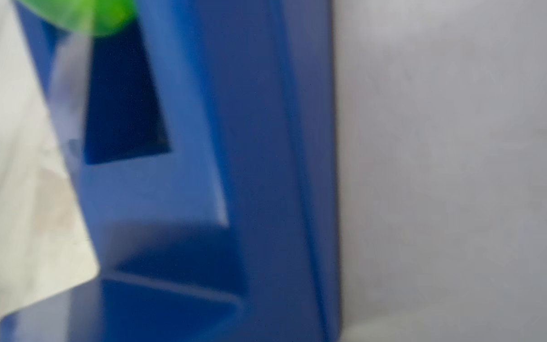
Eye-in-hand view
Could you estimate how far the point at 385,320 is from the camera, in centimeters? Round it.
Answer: The point at 385,320 appears at a camera distance of 8 centimeters.
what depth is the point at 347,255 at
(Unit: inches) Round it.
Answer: Relative to the camera, the point at 347,255 sits at a depth of 3 inches.
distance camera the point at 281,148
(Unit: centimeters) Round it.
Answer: The distance between the lens and the point at 281,148 is 6 centimeters.
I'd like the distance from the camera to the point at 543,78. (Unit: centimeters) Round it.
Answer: From the viewpoint of this photo, the point at 543,78 is 7 centimeters away.
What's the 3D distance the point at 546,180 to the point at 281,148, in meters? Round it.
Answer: The point at 546,180 and the point at 281,148 are 0.06 meters apart.
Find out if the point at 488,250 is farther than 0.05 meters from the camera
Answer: Yes.
